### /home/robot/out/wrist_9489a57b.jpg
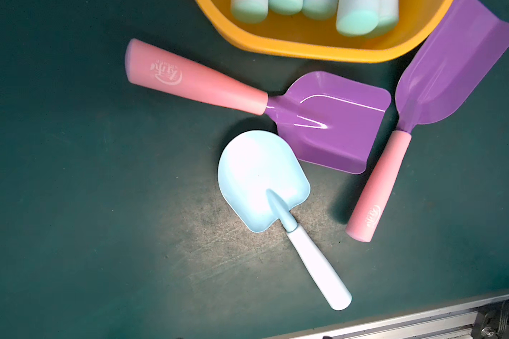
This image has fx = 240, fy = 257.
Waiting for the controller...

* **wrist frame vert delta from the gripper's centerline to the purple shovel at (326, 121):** 4.9 cm up
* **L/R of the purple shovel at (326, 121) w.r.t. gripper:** right
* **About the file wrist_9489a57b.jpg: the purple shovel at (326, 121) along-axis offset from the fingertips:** 15.4 cm
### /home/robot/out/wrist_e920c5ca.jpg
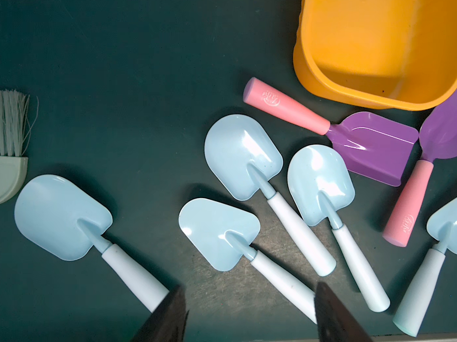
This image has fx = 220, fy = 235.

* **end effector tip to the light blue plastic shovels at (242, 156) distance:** 15.7 cm
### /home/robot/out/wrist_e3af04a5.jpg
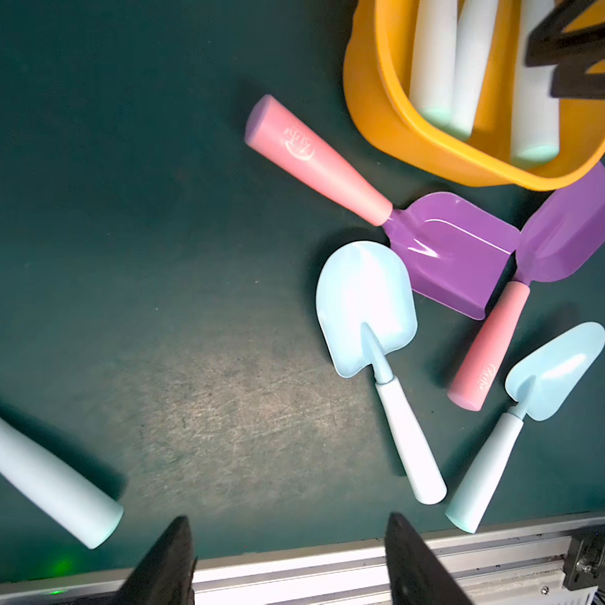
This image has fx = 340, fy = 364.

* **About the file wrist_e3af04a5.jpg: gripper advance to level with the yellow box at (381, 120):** 14.6 cm
